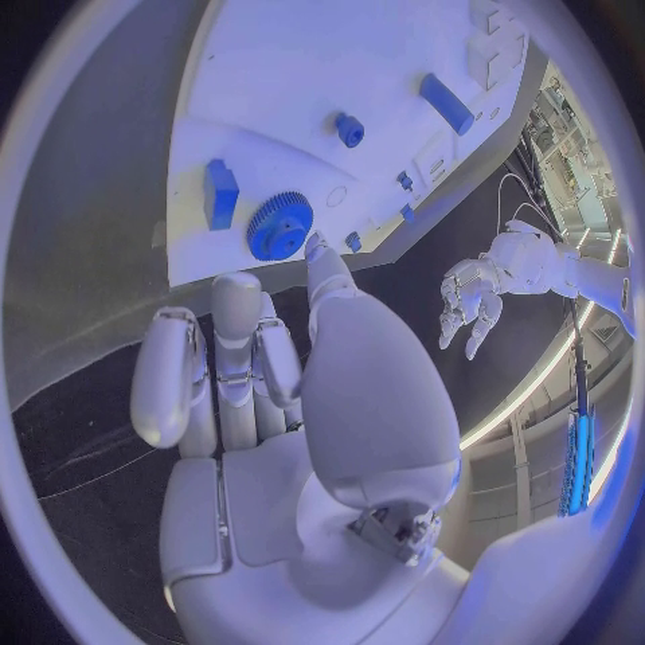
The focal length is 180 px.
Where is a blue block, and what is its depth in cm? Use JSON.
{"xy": [221, 194], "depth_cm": 6.7}
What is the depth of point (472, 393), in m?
0.859
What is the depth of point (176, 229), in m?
0.089
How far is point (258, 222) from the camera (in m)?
0.121
